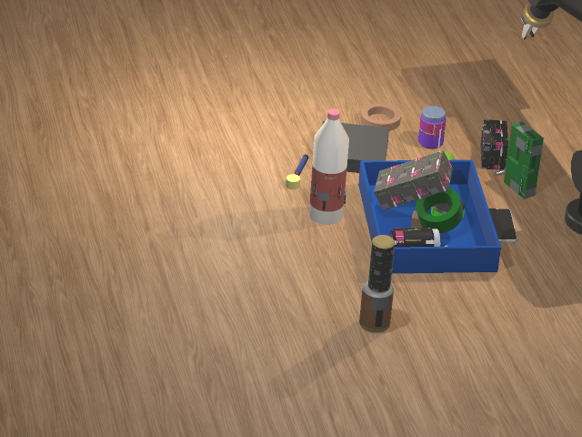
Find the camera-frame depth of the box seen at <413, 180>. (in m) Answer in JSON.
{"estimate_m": 4.85}
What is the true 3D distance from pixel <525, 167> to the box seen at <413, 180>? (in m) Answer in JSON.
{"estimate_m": 0.36}
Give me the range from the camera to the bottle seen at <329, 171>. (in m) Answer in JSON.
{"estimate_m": 4.85}
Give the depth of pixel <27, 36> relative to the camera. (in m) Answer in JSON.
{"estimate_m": 5.66}
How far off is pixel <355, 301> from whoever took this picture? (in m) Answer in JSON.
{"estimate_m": 4.67}
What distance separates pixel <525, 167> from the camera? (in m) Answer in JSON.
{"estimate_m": 5.04}
